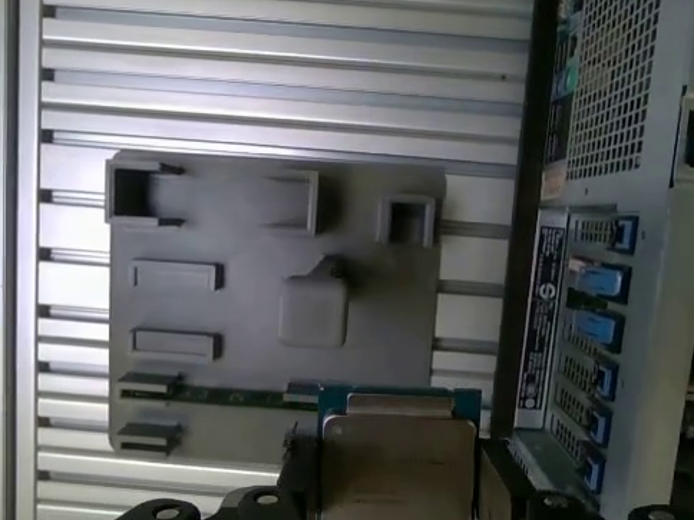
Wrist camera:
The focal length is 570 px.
The range from the camera to pixel [676, 404] is 20.7cm.
In this image, pixel [119, 219] is behind pixel [604, 413] by roughly 10.7cm.
Between pixel [625, 373] and pixel [426, 308], the one that lies farther from the camera is pixel [426, 308].
The distance from the camera to pixel [600, 492] comes out to 23.2cm.
Looking through the camera, pixel [283, 368] is about 38.1cm away.
In the real scene, pixel [625, 373] and pixel [600, 492] are separated by 5.4cm, point to point.
The real-world distance between pixel [676, 404] and pixel [283, 368] is approximately 24.2cm.
